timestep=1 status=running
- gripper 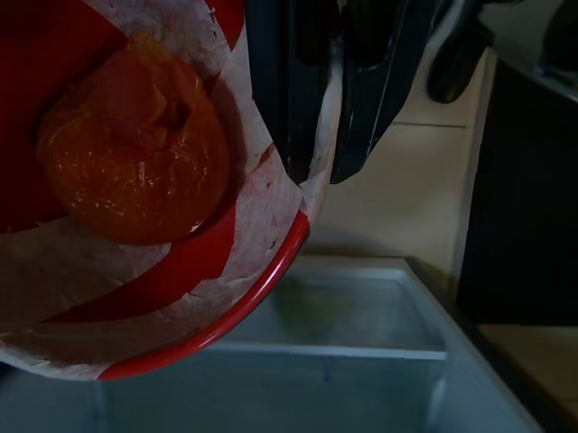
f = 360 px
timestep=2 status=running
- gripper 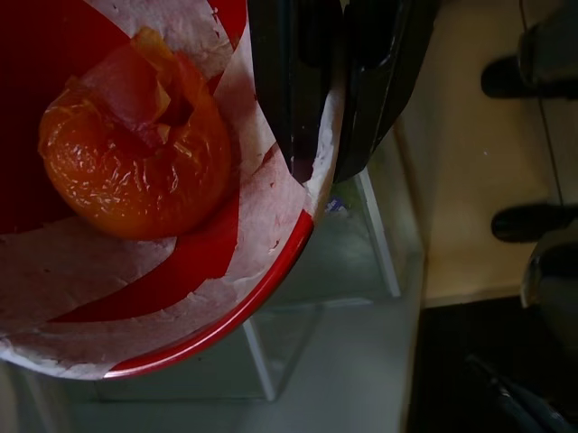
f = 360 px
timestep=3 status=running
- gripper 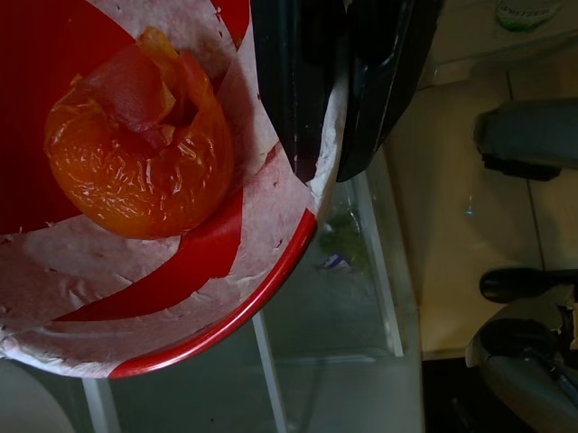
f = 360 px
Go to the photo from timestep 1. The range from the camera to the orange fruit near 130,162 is 15.1 centimeters.
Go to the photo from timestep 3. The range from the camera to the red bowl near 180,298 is 13.3 centimeters.
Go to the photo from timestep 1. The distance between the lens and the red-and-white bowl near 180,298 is 16.6 centimeters.
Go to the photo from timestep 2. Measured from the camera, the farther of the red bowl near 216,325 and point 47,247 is point 47,247.
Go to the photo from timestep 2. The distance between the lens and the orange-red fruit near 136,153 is 11.9 centimeters.
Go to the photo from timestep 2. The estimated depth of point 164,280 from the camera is 14.0 centimeters.
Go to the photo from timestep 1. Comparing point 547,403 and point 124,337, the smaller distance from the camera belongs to point 124,337.
